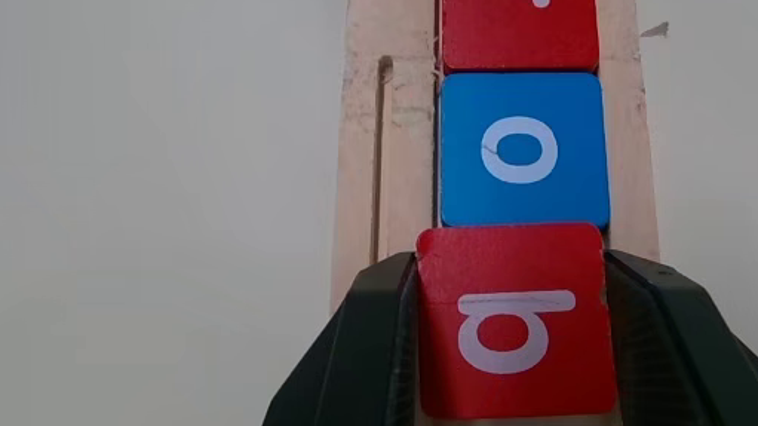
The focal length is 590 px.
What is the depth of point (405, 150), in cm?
11.8
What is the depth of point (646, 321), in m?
0.08
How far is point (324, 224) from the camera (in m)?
0.12
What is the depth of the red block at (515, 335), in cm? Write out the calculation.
Real size ~ 3.1 cm
Opposite edges: (511, 226), (519, 415)
Size in pixels = sqrt((519 - 511)**2 + (415 - 226)**2) = 189 px
Depth = focal length * real size / size in pixels = 590 * 3.1 / 189 = 9.7 cm
